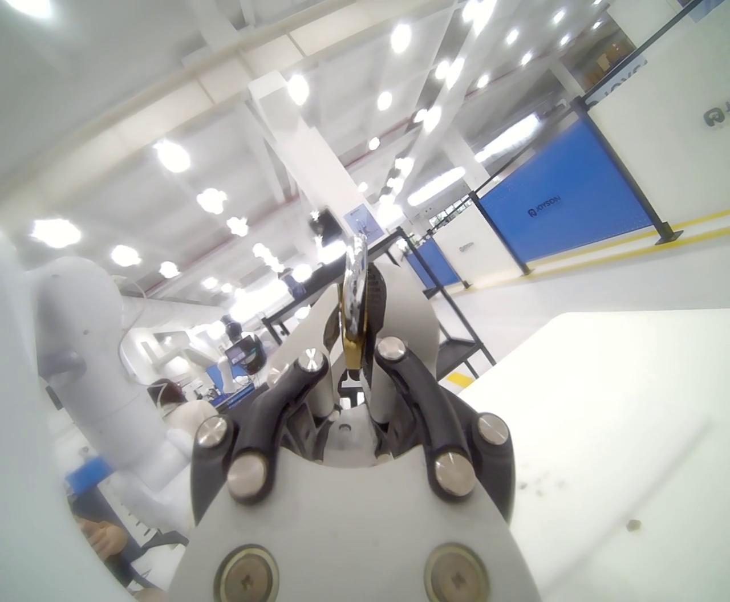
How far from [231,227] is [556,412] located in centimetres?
653.2

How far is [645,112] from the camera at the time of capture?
1429 millimetres

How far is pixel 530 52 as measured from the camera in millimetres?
5692

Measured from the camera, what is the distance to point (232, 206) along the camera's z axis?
5.564 metres

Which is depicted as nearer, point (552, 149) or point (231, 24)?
point (552, 149)

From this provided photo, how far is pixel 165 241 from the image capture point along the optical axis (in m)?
5.349

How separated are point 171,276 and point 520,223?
694.3 centimetres

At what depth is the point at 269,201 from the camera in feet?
19.772

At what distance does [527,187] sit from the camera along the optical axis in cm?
235.8

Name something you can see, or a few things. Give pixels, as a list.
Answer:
- lock (350, 342)

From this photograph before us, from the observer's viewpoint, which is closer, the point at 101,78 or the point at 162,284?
the point at 101,78

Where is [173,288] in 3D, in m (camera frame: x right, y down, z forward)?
(-4.509, 0.002, 6.249)

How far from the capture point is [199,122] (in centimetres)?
380.7

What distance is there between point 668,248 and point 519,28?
5879mm

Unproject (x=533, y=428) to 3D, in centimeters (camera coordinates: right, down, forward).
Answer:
(25.9, 21.7, 41.3)

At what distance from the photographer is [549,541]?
0.858 ft

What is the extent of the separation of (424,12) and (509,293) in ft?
14.177

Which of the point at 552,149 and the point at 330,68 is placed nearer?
the point at 552,149
